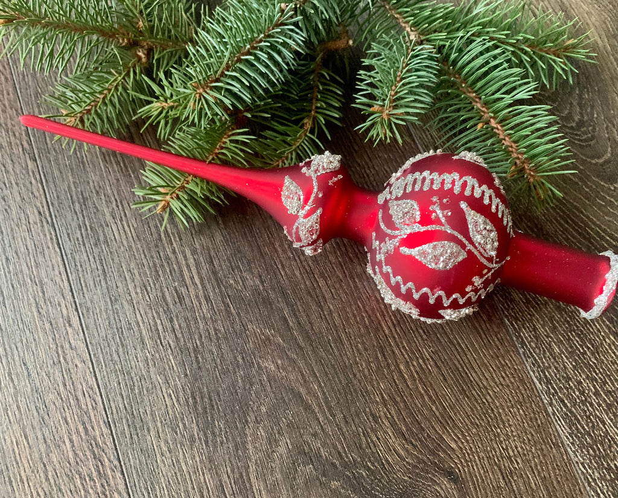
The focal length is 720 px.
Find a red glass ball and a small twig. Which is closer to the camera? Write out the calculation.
Red glass ball: pixel (439, 235), depth ~ 32.4 cm
Small twig: pixel (315, 89), depth ~ 38.5 cm
Comparison: 32.4 < 38.5
Closer to the camera: red glass ball
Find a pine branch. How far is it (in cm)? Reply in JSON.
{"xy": [500, 117], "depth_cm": 35.4}
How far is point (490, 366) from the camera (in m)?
0.39
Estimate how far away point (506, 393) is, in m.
0.39
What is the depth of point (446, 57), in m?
0.36
